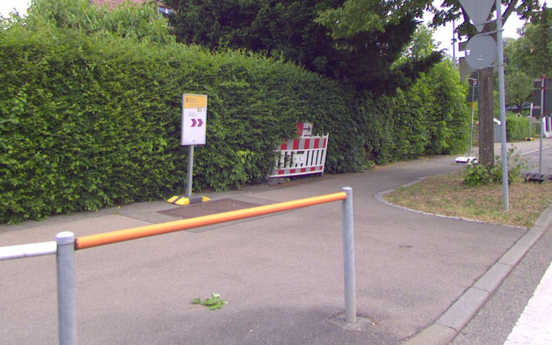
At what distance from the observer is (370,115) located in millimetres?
14412

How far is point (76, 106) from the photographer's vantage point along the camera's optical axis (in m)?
6.78

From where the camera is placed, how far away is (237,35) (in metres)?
13.4

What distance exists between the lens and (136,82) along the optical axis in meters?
7.67

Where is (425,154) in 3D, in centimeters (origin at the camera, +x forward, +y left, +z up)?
(1882, -556, 67)

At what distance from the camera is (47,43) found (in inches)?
254

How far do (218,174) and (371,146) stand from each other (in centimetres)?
721

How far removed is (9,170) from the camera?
628 centimetres

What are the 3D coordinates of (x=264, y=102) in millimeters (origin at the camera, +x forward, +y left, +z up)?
(10031, 239, 1406)

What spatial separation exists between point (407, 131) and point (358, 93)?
371 cm

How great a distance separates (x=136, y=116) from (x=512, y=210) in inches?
238

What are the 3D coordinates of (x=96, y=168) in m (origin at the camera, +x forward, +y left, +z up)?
(7.19, 2.73, 0.06)

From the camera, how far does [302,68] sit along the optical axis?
12.7 metres

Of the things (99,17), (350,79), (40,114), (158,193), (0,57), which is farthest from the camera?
(350,79)

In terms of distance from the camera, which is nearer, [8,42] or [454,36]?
[8,42]

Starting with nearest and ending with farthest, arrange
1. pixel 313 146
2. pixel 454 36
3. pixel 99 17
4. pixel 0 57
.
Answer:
pixel 0 57 → pixel 99 17 → pixel 454 36 → pixel 313 146

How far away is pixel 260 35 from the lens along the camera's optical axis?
533 inches

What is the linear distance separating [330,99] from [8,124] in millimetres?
7985

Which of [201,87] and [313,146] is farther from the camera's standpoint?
[313,146]

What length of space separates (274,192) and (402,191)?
255 centimetres

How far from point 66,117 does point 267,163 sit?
488 cm

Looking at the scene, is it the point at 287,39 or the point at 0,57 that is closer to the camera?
the point at 0,57

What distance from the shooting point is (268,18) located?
12334mm
